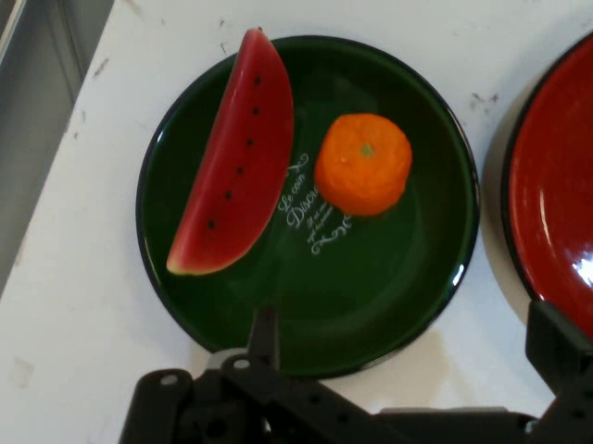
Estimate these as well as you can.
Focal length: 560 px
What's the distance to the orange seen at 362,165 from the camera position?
33.5 cm
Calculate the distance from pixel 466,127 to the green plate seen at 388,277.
11.6 cm
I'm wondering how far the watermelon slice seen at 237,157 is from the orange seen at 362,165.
7.5 cm
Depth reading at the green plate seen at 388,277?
36.9 cm
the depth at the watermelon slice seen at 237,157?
33.8 cm
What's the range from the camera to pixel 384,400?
36.3 cm
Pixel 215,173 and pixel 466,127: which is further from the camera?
pixel 466,127
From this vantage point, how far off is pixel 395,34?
40.2 cm
